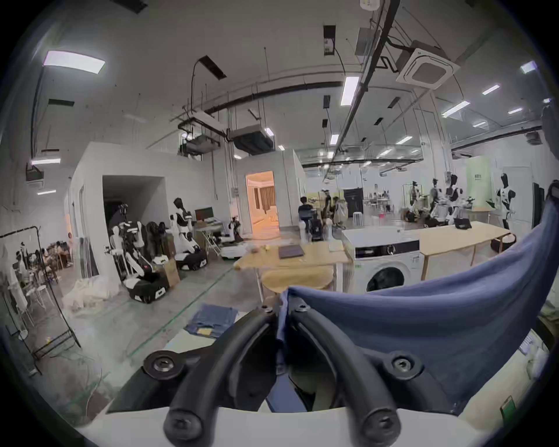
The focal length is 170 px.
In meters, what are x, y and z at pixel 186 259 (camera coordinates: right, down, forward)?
(-1.920, 0.730, 3.031)

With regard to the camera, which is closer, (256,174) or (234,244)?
(234,244)

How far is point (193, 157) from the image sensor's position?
209.98 inches

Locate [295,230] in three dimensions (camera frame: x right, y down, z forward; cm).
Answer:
(57.8, 21.7, 597.7)

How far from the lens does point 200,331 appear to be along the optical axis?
2.320 ft

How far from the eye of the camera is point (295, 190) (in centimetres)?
602.2

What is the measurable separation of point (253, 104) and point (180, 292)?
21.750 ft

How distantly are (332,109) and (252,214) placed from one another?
5887mm

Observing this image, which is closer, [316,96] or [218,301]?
[218,301]

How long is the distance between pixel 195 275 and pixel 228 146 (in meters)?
4.856

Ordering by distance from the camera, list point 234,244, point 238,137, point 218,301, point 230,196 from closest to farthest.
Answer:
point 218,301, point 234,244, point 238,137, point 230,196

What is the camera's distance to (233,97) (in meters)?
4.396

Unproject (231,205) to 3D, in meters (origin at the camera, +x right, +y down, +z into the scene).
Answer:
(-1.766, -0.671, 5.841)

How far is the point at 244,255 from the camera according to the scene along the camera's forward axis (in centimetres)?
160.4

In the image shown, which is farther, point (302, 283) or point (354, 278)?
point (302, 283)

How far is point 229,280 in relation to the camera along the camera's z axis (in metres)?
2.549

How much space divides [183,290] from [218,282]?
0.624 m

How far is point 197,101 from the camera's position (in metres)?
4.225

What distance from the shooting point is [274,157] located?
19.466 ft

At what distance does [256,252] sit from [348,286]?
945 mm

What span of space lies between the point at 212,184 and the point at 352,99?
531.8 centimetres

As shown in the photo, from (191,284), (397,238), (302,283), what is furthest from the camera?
(191,284)

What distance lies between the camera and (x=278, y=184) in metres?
6.088
